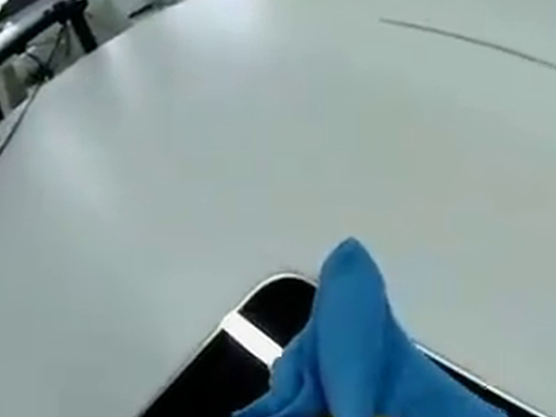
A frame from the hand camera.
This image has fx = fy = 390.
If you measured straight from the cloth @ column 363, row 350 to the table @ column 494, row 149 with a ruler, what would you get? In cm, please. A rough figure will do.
16 cm.

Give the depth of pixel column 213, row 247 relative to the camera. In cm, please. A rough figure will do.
20 cm.

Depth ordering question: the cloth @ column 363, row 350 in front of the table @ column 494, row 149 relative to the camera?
Yes.

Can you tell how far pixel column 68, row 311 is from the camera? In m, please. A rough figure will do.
0.19 m.

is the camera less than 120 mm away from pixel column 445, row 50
No.

